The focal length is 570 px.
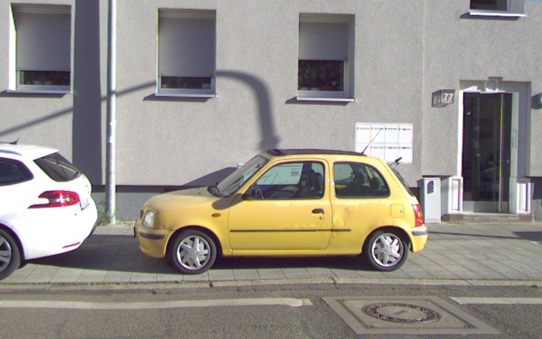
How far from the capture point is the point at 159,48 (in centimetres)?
1018

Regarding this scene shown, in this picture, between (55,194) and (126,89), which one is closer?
(55,194)

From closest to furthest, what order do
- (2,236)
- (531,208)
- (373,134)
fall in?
(2,236) < (373,134) < (531,208)

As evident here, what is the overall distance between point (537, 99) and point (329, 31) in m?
4.06

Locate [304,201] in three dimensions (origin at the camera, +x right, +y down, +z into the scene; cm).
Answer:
(38, 36, 688)

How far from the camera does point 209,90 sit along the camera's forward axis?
1041 cm

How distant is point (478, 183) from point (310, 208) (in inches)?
314

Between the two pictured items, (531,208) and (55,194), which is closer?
(55,194)

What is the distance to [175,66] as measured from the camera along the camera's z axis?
1026 cm

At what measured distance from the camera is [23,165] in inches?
250

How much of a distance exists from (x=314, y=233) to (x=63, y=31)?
19.9 feet

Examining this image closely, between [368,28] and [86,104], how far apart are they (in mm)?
5185

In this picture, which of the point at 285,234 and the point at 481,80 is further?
the point at 481,80

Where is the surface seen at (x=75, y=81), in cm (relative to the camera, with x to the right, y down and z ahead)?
(-340, -147, 962)

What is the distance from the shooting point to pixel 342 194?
327 inches

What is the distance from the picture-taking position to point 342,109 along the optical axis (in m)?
10.4

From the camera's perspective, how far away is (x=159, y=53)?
33.4ft

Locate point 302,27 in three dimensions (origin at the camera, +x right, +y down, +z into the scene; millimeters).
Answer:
(572, -2523, 10573)

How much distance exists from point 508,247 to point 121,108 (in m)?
6.47

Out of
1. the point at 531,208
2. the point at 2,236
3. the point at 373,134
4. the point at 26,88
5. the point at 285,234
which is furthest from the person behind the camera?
the point at 531,208

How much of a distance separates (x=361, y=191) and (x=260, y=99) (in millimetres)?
3268

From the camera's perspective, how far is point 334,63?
10885mm

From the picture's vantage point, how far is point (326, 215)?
272 inches
